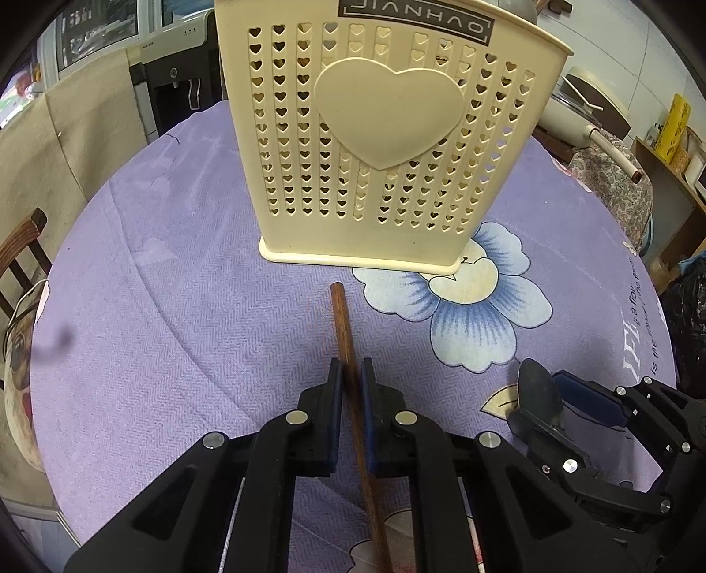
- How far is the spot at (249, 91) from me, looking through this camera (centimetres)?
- That's 7.6 cm.
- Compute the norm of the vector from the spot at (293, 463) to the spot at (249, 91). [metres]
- Best guess: 0.129 m.
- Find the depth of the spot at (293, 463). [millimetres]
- Depth: 66 mm.
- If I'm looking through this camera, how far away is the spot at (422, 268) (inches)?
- Its depth is about 6.5 in.
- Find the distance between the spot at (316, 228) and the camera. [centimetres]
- Roughly 14.3 cm from the viewpoint.
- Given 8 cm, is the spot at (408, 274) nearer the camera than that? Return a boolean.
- False
